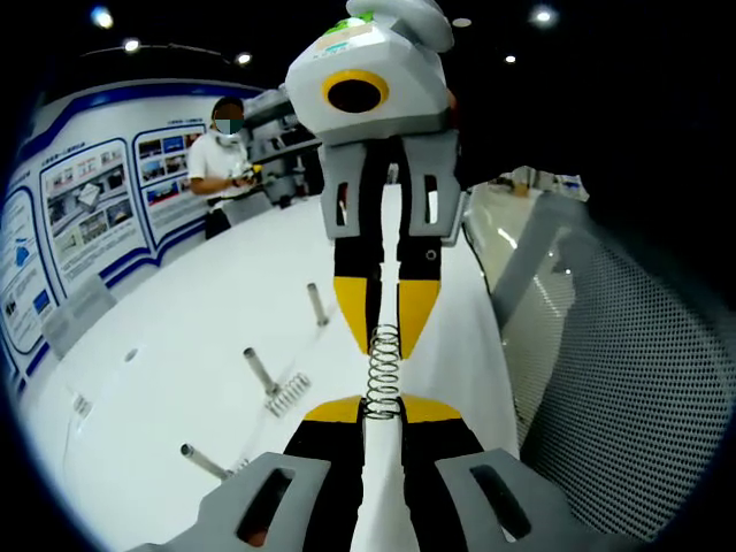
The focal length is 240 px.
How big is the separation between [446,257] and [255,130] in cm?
317.2

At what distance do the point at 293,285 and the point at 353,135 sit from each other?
0.35 metres

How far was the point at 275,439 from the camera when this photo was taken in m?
0.17

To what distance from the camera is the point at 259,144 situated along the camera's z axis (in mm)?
2431

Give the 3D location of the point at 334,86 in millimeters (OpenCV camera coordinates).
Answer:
(-16, -77, 72)

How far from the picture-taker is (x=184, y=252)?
178.2cm

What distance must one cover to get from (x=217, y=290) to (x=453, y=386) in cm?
49.9

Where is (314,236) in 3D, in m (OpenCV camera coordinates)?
(-0.174, -0.133, 0.681)

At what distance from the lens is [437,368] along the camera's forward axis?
0.22 metres

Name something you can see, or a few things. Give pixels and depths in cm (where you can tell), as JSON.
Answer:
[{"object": "person", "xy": [224, 161], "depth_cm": 110.7}, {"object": "spring", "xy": [382, 366]}]

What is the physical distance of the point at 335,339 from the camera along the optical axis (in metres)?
0.28

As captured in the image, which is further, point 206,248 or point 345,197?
point 206,248

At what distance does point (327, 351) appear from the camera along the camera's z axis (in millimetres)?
266

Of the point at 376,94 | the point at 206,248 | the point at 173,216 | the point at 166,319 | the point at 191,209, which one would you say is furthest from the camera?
the point at 191,209

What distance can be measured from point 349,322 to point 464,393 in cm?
13.4

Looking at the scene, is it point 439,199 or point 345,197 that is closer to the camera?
point 439,199

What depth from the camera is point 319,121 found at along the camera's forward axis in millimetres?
100

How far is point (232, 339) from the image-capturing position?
30.0 cm
